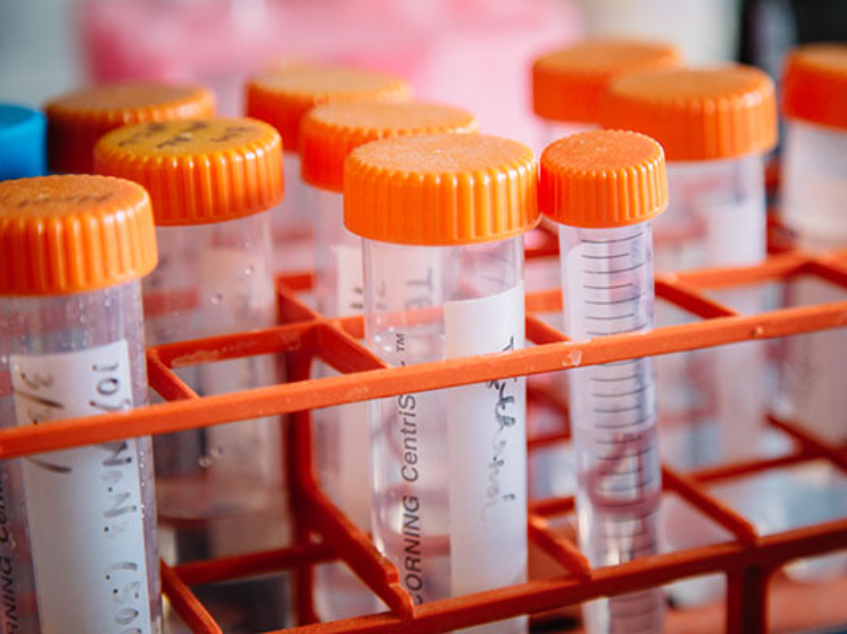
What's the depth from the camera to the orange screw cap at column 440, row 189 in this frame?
about 320 millimeters

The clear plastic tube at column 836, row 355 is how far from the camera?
about 425 millimeters

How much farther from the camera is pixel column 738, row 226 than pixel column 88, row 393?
about 81 millimeters

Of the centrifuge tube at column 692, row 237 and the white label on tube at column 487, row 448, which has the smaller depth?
the white label on tube

